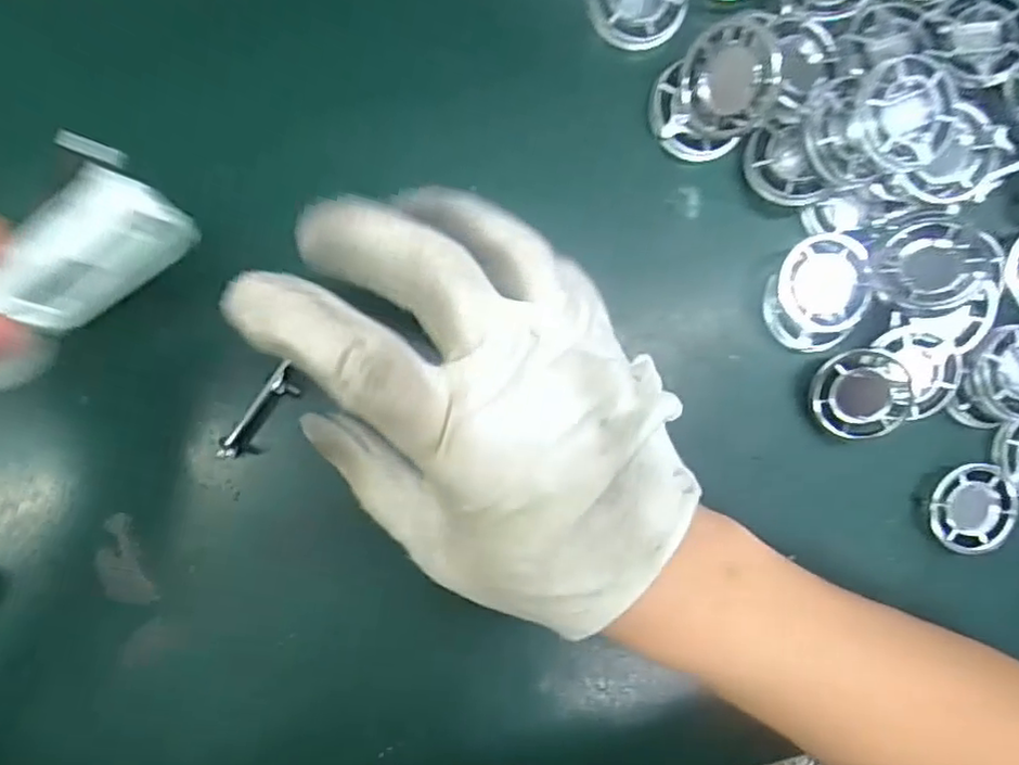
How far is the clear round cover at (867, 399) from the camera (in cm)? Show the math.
Endpoints: (807, 396), (914, 396)
Physical size ≈ 4.5 cm
Size in pixels = 914 - 807 = 107 px
Focal length ≈ 710 px
Depth = focal length × physical size / size in pixels = 710 × 4.5 / 107 = 29.9 cm
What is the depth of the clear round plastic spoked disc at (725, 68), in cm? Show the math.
Endpoints: (739, 13), (738, 136)
Physical size ≈ 4.7 cm
Size in pixels = √((739 - 738)² + (136 - 13)²) = 123 px
Depth = focal length × physical size / size in pixels = 710 × 4.7 / 123 = 27.1 cm
